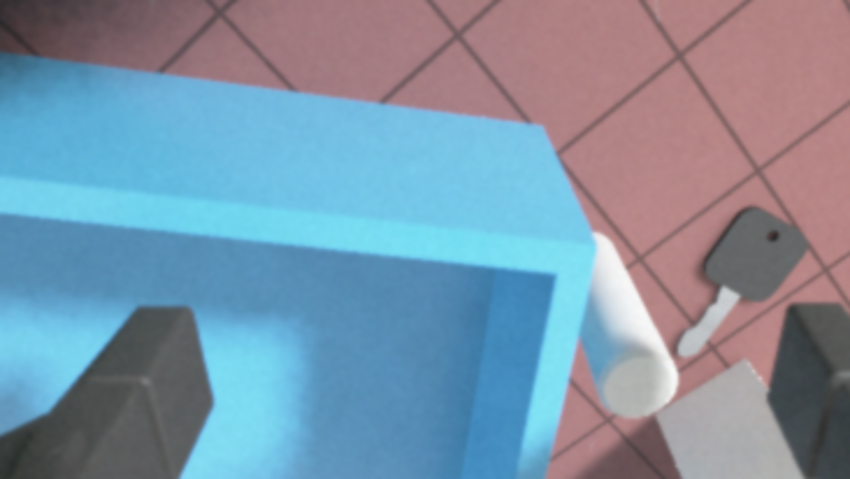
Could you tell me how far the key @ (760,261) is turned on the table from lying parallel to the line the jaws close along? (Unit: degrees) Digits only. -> 60
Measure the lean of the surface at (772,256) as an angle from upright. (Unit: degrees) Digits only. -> 90
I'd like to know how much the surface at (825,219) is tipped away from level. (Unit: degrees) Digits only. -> 0
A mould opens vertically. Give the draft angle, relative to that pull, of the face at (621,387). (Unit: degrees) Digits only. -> 90
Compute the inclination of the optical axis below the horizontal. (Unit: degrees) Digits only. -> 67
